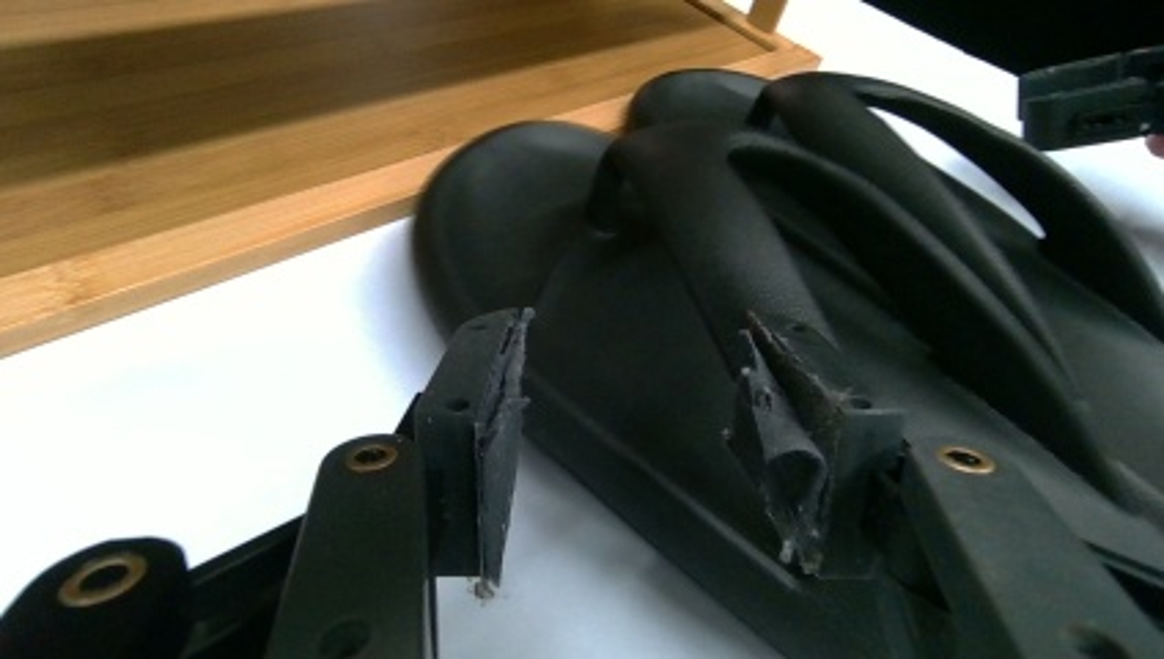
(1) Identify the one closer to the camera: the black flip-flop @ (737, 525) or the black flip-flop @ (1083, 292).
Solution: black flip-flop @ (737, 525)
